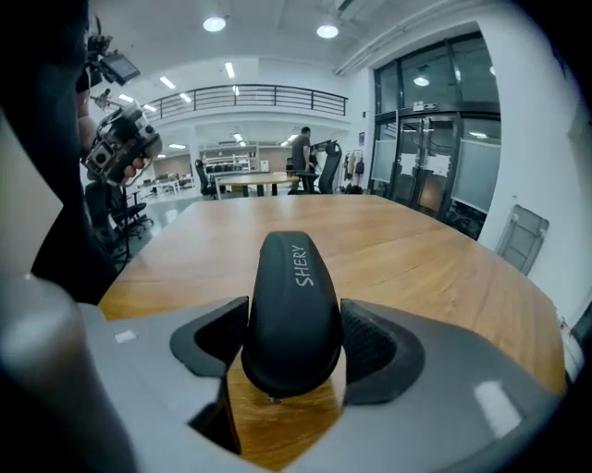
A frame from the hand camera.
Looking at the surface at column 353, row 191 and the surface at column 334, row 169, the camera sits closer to the surface at column 334, row 169.
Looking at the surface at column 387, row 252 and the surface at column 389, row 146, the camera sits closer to the surface at column 387, row 252.
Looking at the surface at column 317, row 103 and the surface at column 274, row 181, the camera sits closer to the surface at column 274, row 181.
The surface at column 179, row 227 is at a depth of 0.32 m.
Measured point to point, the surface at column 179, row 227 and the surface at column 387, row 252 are 0.49 m apart.
